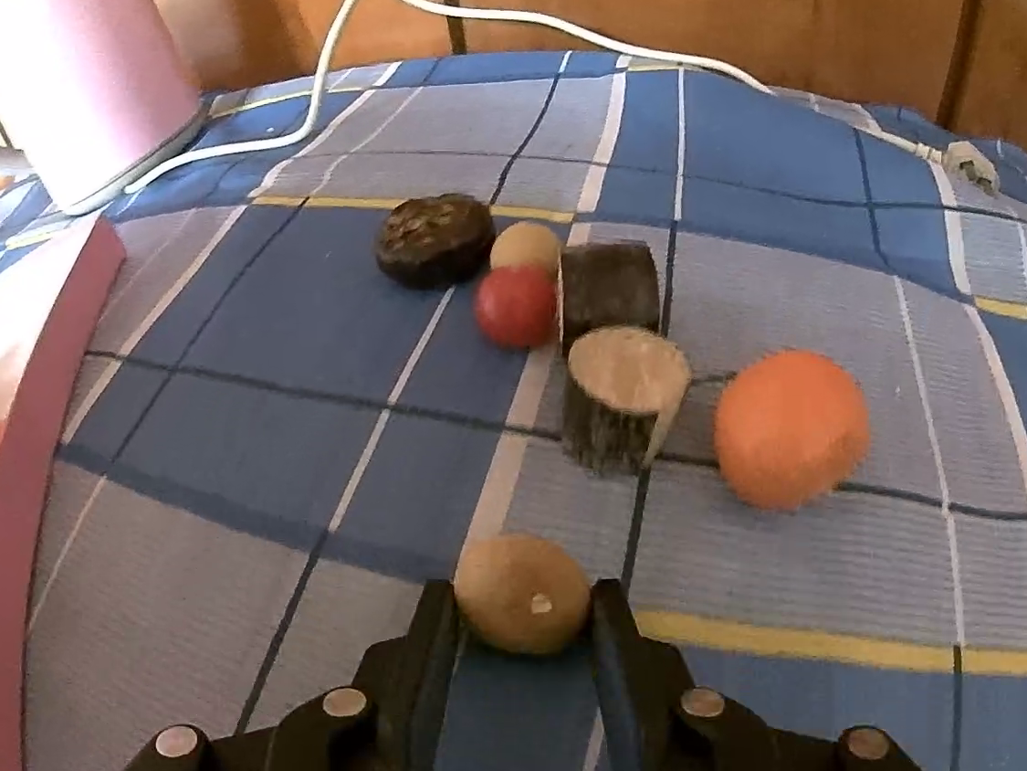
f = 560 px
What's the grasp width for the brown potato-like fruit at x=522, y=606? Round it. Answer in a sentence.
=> To fit around the brown potato-like fruit at x=522, y=606, the fingers should spread 1 inch.
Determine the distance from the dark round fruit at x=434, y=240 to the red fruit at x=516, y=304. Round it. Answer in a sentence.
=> A straight line from the dark round fruit at x=434, y=240 to the red fruit at x=516, y=304 would be 2 inches long.
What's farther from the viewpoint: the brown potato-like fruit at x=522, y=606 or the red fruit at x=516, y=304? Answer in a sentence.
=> Of the brown potato-like fruit at x=522, y=606 and the red fruit at x=516, y=304, the camera is farther from the red fruit.
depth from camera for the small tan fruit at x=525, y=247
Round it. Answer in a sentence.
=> In camera coordinates, the small tan fruit at x=525, y=247 has a depth of 7 inches.
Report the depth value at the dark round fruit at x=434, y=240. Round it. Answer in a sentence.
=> Judging by eye, the dark round fruit at x=434, y=240 is 7 inches from the camera.
